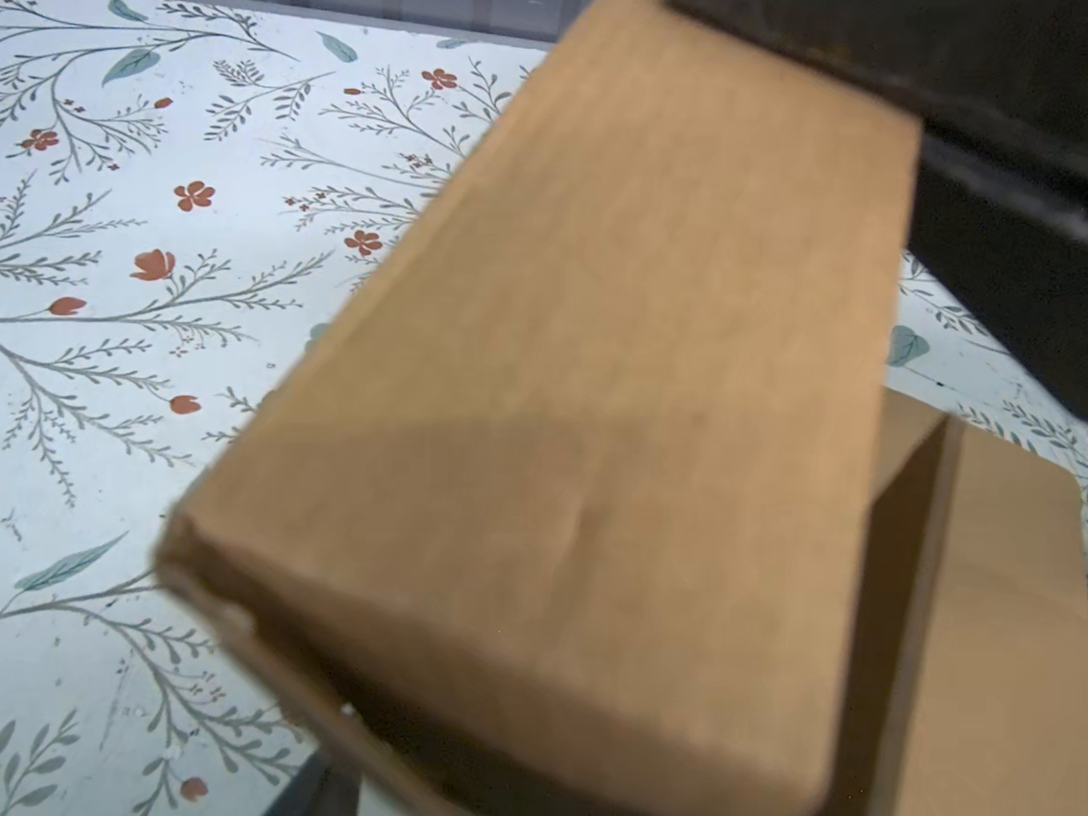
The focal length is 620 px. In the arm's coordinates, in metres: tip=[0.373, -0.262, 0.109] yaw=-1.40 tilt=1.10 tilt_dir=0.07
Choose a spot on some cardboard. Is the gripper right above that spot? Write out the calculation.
Cardboard: pixel (521, 370)
Where the gripper would land: (543, 758)
Error right in the image ≈ -0.015 m
Error up in the image ≈ 0.021 m
Image right, in the arm's axes = (cos(yaw), sin(yaw)) = (cos(-1.40), sin(-1.40)) = (0.170, -0.985)
Image up, in the arm's axes = (-sin(yaw), cos(yaw)) = (0.985, 0.170)
Move = error right · image right + error up · image up = -0.015 · (0.170, -0.985) + 0.021 · (0.985, 0.170) = (0.018, 0.018) m
Goal = tip + move = (0.373, -0.262) + (0.018, 0.018) = (0.391, -0.244) m
Length of the move = √(0.018² + 0.018²) = 0.025 m
Lined up (within 0.02 m)? 0.025 ≥ 0.02, so no
